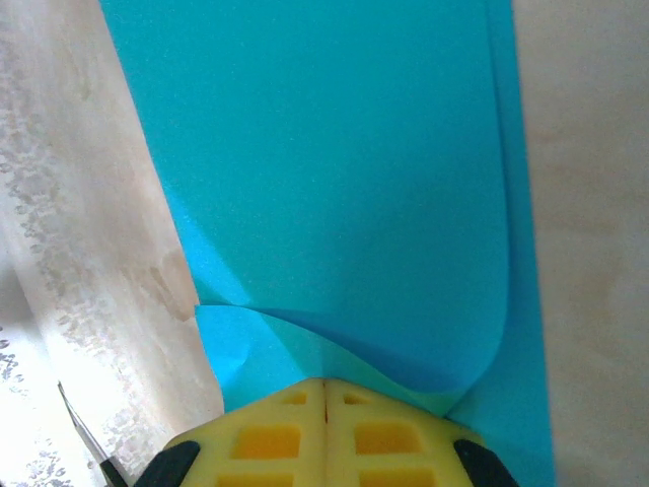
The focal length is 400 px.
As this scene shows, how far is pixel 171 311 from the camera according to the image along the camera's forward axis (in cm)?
15.1

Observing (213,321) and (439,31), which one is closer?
(439,31)

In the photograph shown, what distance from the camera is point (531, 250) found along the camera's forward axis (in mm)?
51

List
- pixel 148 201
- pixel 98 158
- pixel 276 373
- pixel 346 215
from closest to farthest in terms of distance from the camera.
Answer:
1. pixel 346 215
2. pixel 276 373
3. pixel 148 201
4. pixel 98 158

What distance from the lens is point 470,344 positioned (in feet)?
0.21

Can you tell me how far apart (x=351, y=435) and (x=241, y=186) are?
0.189ft

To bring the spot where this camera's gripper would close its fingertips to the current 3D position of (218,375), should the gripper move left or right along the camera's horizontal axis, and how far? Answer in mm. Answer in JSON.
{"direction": "left", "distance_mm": 36}

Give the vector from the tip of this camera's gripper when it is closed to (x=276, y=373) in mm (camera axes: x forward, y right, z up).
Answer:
(14, -14, 1)

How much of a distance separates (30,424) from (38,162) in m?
0.56

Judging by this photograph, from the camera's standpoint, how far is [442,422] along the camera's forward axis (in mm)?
69

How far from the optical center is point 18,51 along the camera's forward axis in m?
0.18

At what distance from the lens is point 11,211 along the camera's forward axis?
1.236 ft

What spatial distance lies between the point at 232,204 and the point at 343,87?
44 millimetres

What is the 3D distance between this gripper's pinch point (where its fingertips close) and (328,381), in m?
0.009

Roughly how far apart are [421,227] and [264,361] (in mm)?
66

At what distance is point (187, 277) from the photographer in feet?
0.43

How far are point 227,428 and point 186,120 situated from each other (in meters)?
0.07

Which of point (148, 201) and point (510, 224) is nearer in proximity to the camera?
point (510, 224)

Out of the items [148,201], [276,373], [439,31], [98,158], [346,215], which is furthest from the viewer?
[98,158]

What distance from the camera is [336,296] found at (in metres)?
0.08

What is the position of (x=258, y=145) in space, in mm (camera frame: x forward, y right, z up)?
(84, -14, 21)

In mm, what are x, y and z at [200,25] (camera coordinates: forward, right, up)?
(83, -26, 47)

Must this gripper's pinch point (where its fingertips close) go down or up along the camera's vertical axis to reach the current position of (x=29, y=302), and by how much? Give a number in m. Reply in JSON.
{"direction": "down", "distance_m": 0.040}

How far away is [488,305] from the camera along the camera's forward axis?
0.06 m

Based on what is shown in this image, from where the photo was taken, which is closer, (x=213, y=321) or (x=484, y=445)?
(x=484, y=445)

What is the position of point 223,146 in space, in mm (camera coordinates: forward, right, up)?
(92, -23, 23)

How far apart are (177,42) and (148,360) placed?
0.522 ft
